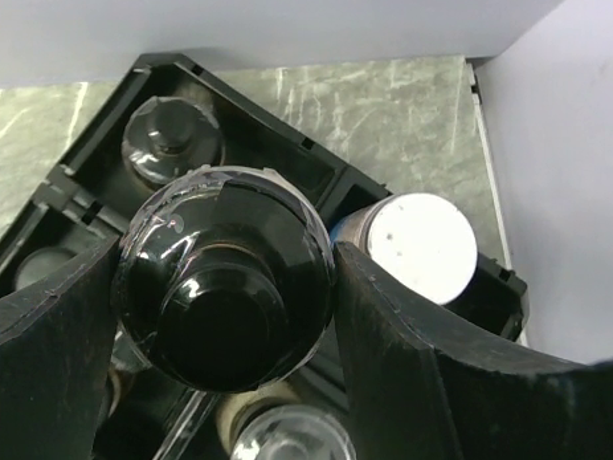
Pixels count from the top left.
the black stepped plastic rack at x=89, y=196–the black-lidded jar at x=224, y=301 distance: 24.7 cm.
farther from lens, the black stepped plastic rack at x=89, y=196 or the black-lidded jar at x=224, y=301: The black stepped plastic rack.
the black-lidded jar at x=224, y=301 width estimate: 5.4 cm.
